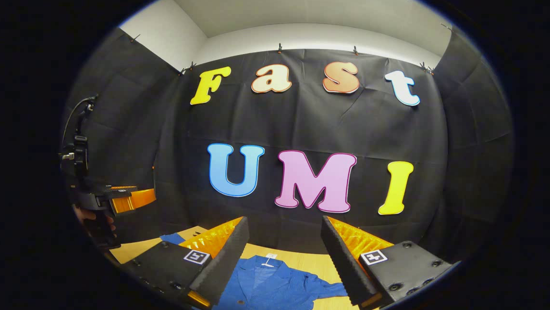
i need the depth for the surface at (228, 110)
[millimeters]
812 millimeters

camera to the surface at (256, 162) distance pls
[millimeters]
740 millimeters

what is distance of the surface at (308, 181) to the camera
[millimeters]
663 millimeters

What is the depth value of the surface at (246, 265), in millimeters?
492 millimeters

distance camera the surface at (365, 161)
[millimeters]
599 millimeters

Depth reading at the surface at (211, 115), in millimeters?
837 millimeters

